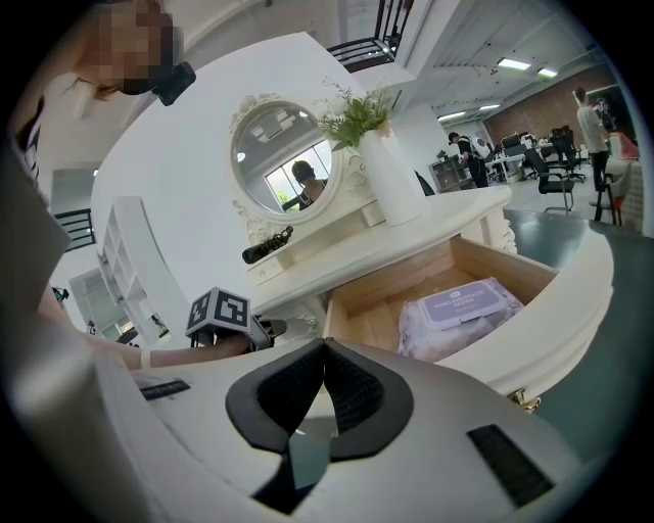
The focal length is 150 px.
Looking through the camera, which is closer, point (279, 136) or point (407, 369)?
point (407, 369)

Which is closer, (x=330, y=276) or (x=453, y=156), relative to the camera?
(x=330, y=276)

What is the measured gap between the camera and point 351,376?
0.248 ft

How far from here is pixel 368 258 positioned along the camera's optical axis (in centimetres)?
26.8

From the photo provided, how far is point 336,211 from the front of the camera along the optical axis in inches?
24.80

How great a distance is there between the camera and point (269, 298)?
0.342 m

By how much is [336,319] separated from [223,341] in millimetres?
197

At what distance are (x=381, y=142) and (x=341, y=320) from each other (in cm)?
41.9

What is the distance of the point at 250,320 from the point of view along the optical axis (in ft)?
0.732

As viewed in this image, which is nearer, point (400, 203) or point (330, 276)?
point (330, 276)

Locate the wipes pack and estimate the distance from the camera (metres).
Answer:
(463, 313), 0.131 metres

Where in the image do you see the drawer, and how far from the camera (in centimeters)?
[367, 306], 35.1 centimeters

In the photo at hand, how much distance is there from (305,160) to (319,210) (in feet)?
0.788

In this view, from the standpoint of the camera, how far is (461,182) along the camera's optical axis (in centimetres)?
269.2

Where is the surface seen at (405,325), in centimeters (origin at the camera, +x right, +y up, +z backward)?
(10.5, -8.7, -18.7)

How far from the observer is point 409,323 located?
178 mm

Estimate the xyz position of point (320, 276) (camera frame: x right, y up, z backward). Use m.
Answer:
(-0.014, -0.030, -0.300)

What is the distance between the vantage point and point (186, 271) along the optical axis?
82.6cm

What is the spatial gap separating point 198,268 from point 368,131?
1091 millimetres
